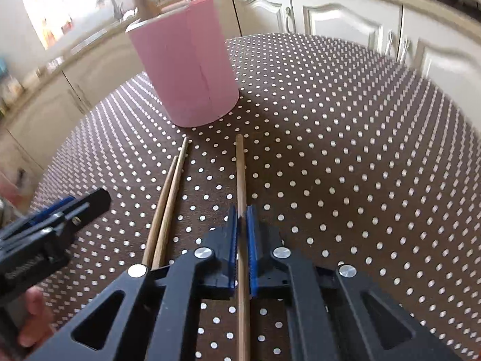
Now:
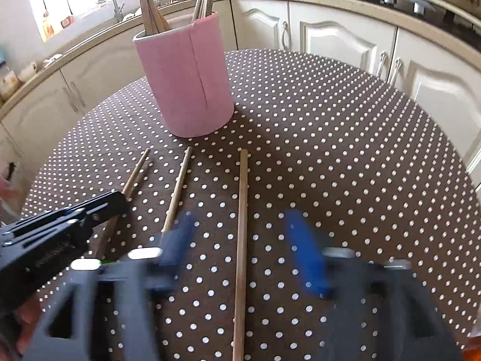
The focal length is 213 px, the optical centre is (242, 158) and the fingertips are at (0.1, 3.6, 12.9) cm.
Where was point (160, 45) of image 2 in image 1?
[154, 31]
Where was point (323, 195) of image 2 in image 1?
[339, 179]
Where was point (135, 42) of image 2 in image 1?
[129, 32]
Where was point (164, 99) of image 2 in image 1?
[163, 89]
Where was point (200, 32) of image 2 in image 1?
[194, 14]
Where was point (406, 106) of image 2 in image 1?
[419, 85]
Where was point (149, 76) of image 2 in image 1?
[146, 65]
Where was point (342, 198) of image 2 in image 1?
[360, 183]
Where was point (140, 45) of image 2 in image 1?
[133, 34]
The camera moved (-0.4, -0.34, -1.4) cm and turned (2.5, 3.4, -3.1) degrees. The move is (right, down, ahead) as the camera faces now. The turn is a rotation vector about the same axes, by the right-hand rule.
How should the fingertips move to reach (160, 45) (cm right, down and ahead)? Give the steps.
Match in image 1: (154, 31)
Lens distortion: too large to triangulate
Estimated depth ≈ 14.1 cm
Right of the camera ≈ -6.4 cm
Down from the camera ≈ -8.9 cm
From the fingertips = (right, down, depth) - fingertips = (-6.4, -8.9, 14.1) - (0.1, 3.6, 12.9) = (-6.5, -12.5, 1.2) cm
Between the fingers? no
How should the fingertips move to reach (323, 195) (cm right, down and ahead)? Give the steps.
Match in image 1: (339, 179)
Lens distortion: small
Without the rotation = (339, 179) rotated by (-2.5, -3.4, 3.1) degrees = (323, 193)
Shift in y = 193 - 195 = -2 px, too small to triangulate
Estimated depth ≈ 15.1 cm
Right of the camera ≈ 6.1 cm
Down from the camera ≈ 2.8 cm
From the fingertips = (right, down, depth) - fingertips = (6.1, 2.8, 15.1) - (0.1, 3.6, 12.9) = (6.0, -0.8, 2.2) cm
Between the fingers? no
